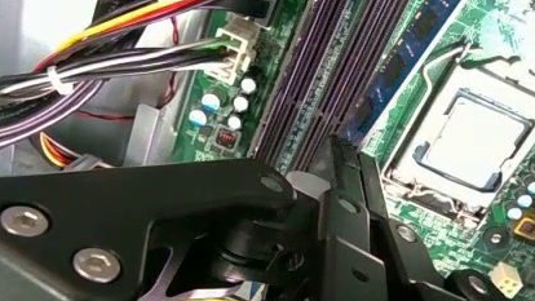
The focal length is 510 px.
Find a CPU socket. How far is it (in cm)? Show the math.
Pixel: (476, 131)
Edges: (421, 206), (509, 81)
Apparent span = sqrt((509 - 421)**2 + (206 - 81)**2) = 153 px
True span ~ 6.6 cm
Distance from the camera = focal length * true span / apparent span = 510 * 6.6 / 153 = 22.0 cm
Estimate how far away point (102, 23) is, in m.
0.157
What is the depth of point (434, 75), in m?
0.205
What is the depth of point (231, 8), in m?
0.170
